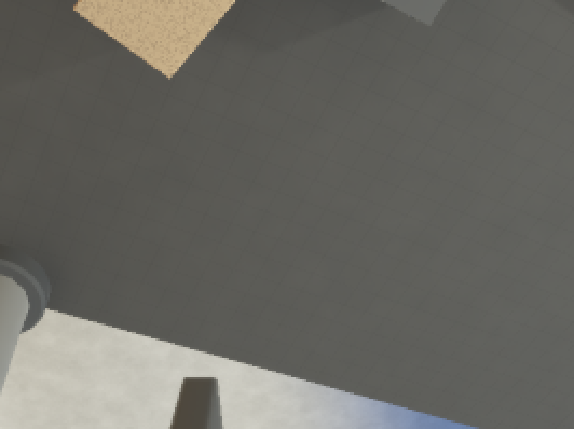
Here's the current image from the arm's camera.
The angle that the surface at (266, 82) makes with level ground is 0 deg.
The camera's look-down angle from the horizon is 54 deg.
